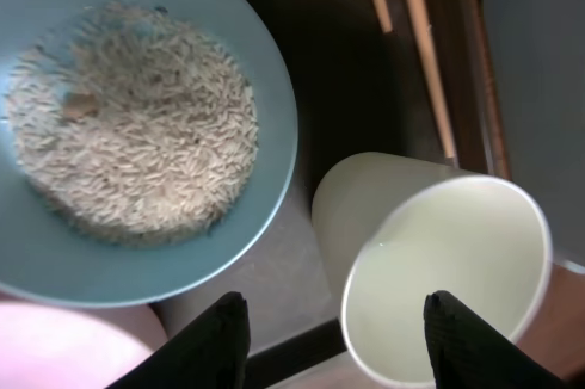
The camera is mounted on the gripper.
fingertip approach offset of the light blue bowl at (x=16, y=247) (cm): 3.6
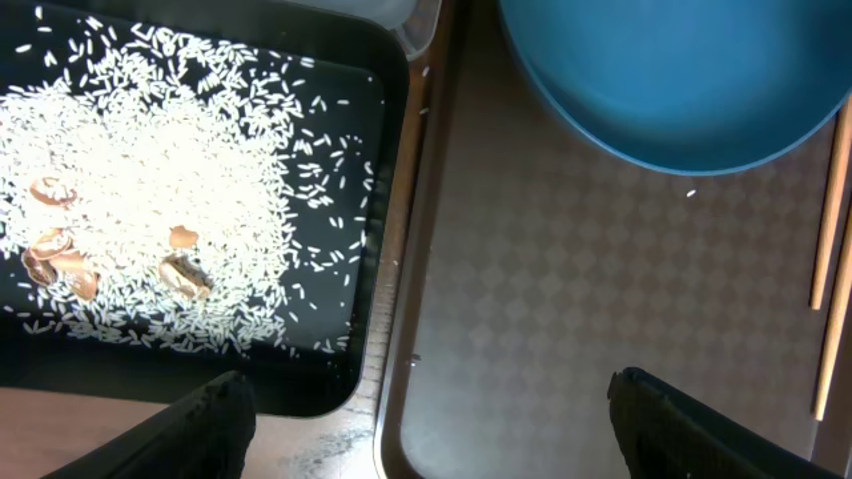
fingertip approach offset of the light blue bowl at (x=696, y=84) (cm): 19.6
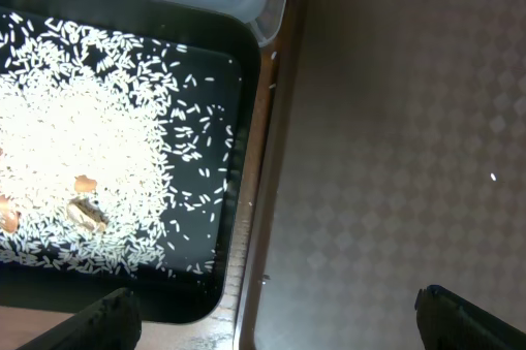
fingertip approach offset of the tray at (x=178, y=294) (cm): 10.6
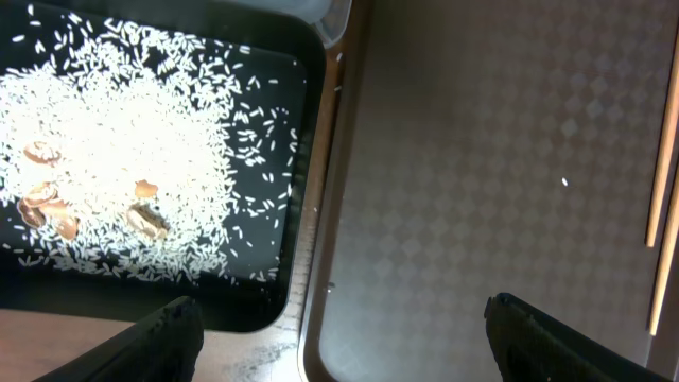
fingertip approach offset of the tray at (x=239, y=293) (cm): 11.3
